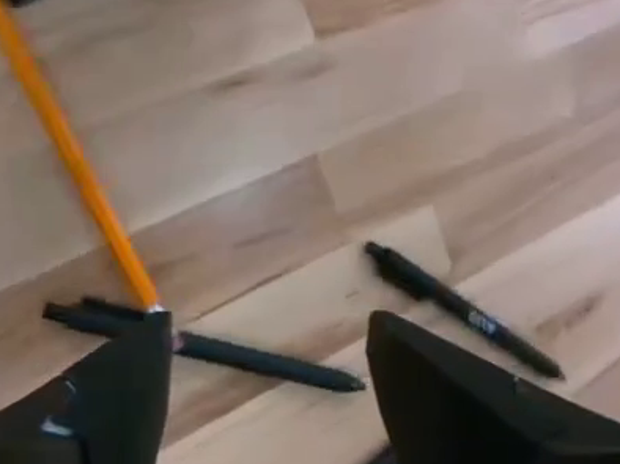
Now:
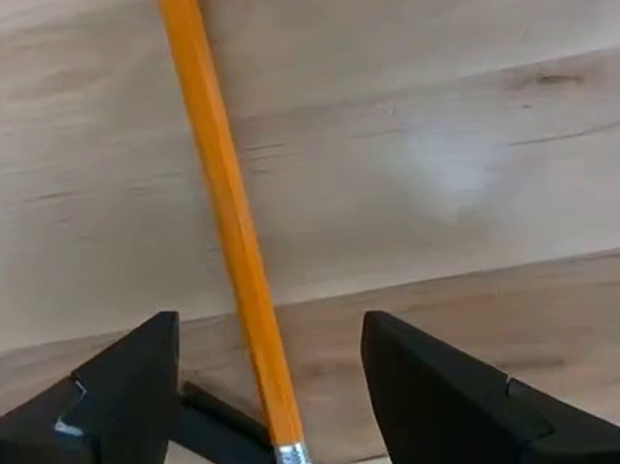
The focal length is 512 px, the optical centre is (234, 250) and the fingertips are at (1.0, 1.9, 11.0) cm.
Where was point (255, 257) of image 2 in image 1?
[107, 205]
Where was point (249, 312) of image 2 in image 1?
[113, 241]
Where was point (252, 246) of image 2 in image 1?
[104, 199]
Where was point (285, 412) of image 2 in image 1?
[149, 292]
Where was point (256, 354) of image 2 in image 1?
[124, 266]
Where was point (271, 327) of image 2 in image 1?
[128, 244]
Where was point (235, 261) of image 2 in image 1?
[96, 210]
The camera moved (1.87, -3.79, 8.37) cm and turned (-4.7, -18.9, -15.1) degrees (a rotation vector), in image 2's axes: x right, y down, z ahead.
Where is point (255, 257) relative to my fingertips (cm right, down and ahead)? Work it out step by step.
Same point in image 1: (107, 205)
Lens distortion: small
With the camera's turn undone = (107, 205) rotated by (4.7, 18.9, 15.1) degrees = (298, 155)
Shift in y = 155 - 257 = -102 px
Pixels from centre = 155 - 250 = -95 px
Depth = (focal length * move down - pixels from centre * move ahead) / shift = (512 * (-3.79) - (-95) * 8.37) / (-102) = (-1940.48 - (-795.15)) / (-102) = -1145.33 / (-102) = 11.2 cm
Right of the camera = (x - centre x) * depth / focal length = (255 - 234) * 11.2 / 512 = 0.5 cm
Down from the camera = (y - centre y) * depth / focal length = (257 - 250) * 11.2 / 512 = 0.2 cm
Offset = (right, down, depth) - fingertips = (0.5, 0.2, 11.2) - (1.0, 1.9, 11.0) = (-0.5, -1.7, 0.2) cm
Between the fingers? maybe
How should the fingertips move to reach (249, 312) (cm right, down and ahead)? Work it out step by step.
Same point in image 1: (113, 241)
Lens distortion: small
With the camera's turn undone = (113, 241) rotated by (4.7, 18.9, 15.1) degrees = (294, 191)
Shift in y = 191 - 312 = -121 px
Pixels from centre = 191 - 250 = -59 px
Depth = (focal length * move down - pixels from centre * move ahead) / shift = (512 * (-3.79) - (-59) * 8.37) / (-121) = (-1940.48 - (-493.83)) / (-121) = -1446.65 / (-121) = 12.0 cm
Right of the camera = (x - centre x) * depth / focal length = (249 - 234) * 12.0 / 512 = 0.4 cm
Down from the camera = (y - centre y) * depth / focal length = (312 - 250) * 12.0 / 512 = 1.5 cm
Offset = (right, down, depth) - fingertips = (0.4, 1.5, 12.0) - (1.0, 1.9, 11.0) = (-0.6, -0.4, 1.0) cm
Between the fingers? maybe
